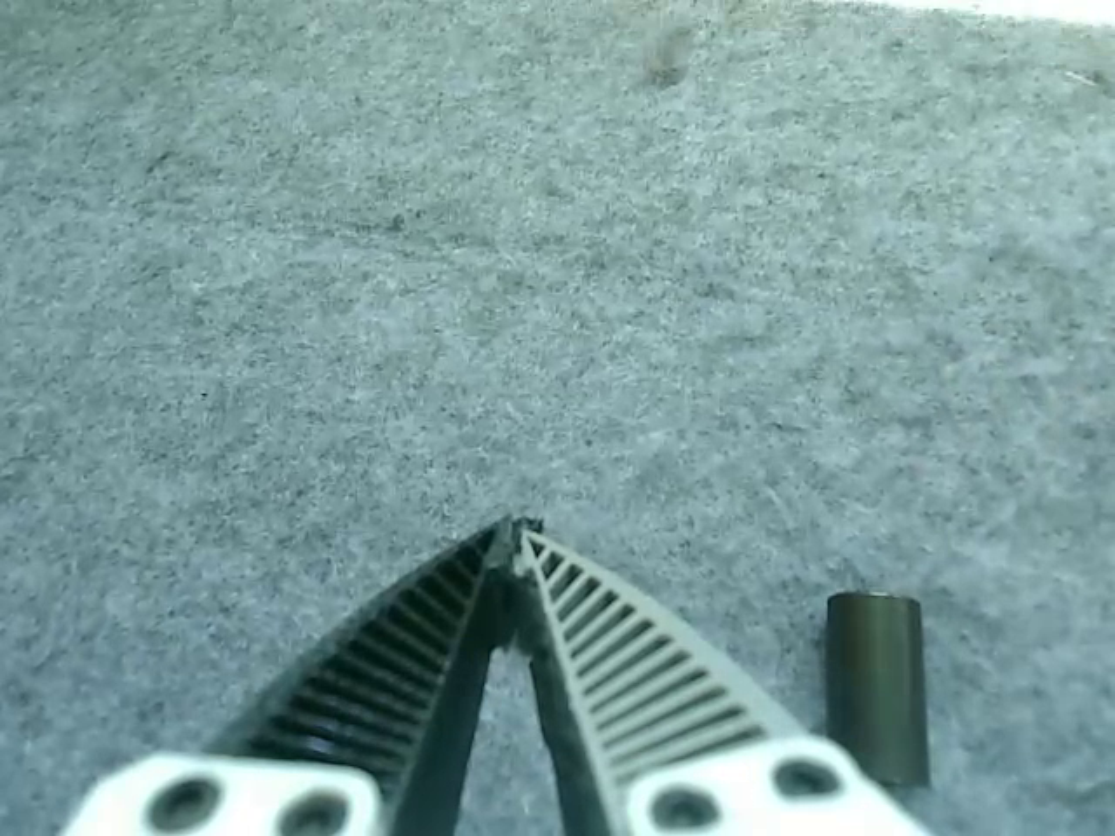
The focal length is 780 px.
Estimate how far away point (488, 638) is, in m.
0.115
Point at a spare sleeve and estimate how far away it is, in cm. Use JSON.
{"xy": [873, 688], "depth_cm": 14.7}
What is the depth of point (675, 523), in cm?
17.9
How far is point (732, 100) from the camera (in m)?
0.230
